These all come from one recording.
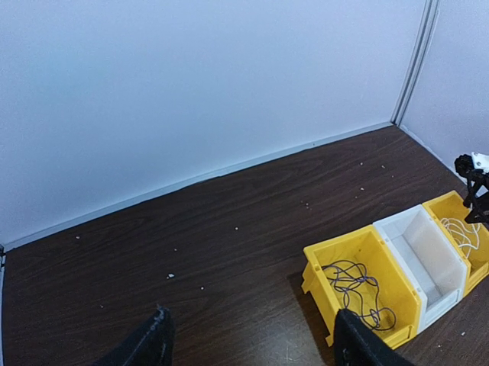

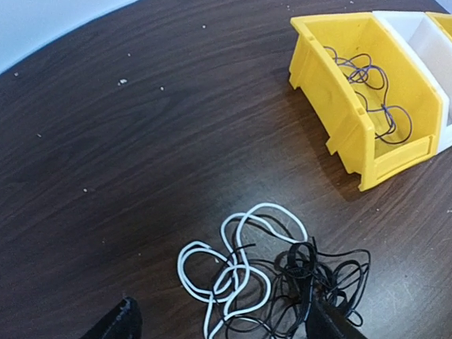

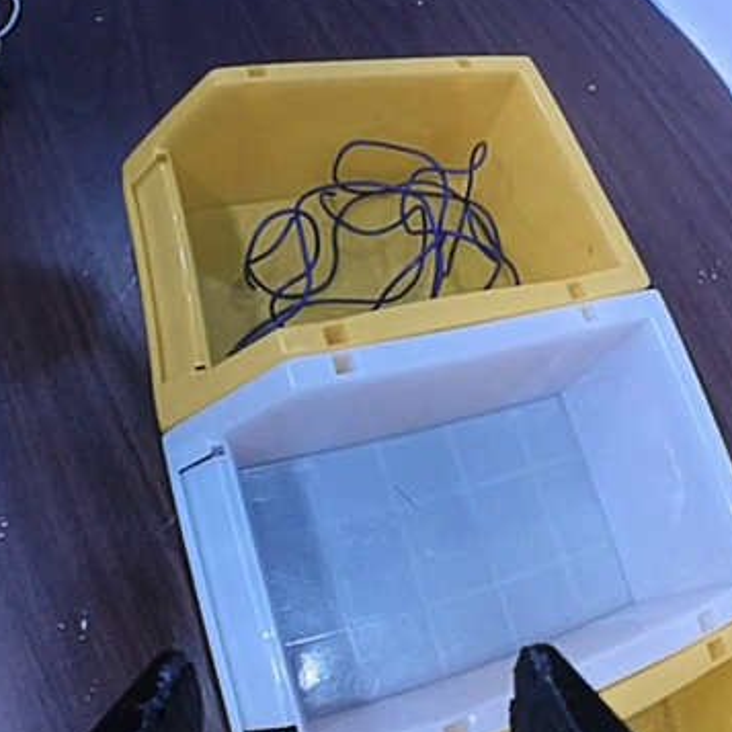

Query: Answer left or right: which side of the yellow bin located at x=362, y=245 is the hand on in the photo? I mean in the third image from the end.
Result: left
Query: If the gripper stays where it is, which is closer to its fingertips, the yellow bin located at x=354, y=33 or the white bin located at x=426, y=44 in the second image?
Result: the yellow bin
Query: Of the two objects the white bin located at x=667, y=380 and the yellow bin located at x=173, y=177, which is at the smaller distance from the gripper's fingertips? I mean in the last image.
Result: the white bin
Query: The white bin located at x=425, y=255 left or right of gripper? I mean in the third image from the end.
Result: right
